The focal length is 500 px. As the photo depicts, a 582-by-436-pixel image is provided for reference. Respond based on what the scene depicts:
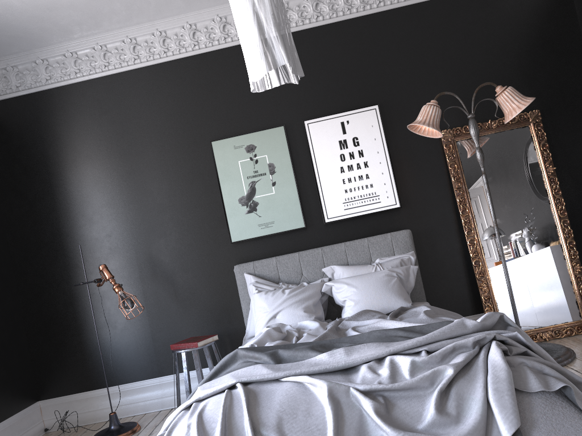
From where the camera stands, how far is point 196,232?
5.20 meters

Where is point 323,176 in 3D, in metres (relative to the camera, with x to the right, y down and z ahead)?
(0.33, -0.52, 5.08)

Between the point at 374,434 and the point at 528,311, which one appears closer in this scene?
the point at 374,434

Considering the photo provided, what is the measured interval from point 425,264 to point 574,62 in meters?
2.49

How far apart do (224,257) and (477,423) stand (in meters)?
3.38

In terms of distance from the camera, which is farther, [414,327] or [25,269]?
[25,269]

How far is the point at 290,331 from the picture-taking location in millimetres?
3693

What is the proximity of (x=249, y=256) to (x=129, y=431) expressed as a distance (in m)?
1.95

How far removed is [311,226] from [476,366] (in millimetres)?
2871

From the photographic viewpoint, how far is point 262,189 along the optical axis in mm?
5114

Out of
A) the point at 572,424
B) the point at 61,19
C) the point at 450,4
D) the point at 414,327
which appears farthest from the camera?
the point at 450,4

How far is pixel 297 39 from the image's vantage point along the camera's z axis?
17.0 ft

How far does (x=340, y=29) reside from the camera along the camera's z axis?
516cm

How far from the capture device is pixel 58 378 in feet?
17.2

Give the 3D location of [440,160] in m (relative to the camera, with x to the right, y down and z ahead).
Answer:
(1.50, -0.68, 5.06)

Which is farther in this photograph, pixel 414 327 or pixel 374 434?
pixel 414 327

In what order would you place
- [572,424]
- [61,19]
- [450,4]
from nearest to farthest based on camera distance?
[572,424] → [61,19] → [450,4]

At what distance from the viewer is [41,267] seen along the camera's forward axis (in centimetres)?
529

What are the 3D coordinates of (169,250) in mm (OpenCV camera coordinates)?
(-1254, 234, 5209)

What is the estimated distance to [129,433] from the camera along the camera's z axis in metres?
4.51

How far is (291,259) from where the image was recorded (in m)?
4.97

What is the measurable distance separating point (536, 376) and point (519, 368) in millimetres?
83

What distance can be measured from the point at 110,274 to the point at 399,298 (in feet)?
8.38
